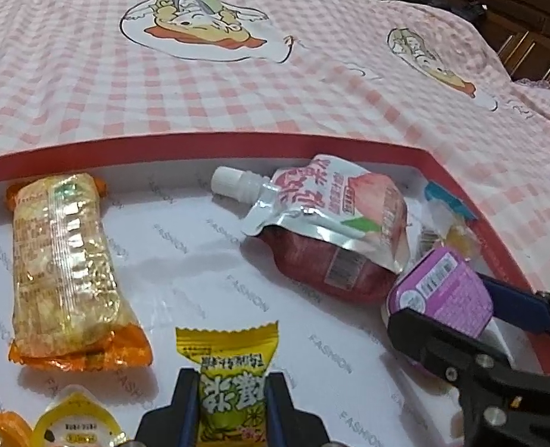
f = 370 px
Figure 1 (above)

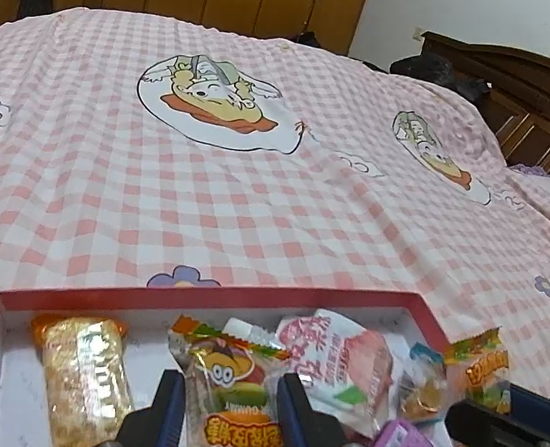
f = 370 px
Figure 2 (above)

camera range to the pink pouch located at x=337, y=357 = 19 centimeters
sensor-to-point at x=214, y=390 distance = 10 centimeters
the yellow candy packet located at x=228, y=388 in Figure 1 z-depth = 10 centimeters
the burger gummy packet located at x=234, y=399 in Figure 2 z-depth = 10 centimeters
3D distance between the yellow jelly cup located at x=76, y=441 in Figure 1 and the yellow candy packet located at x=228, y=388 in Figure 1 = 5 centimeters
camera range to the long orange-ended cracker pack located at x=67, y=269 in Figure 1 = 12 centimeters
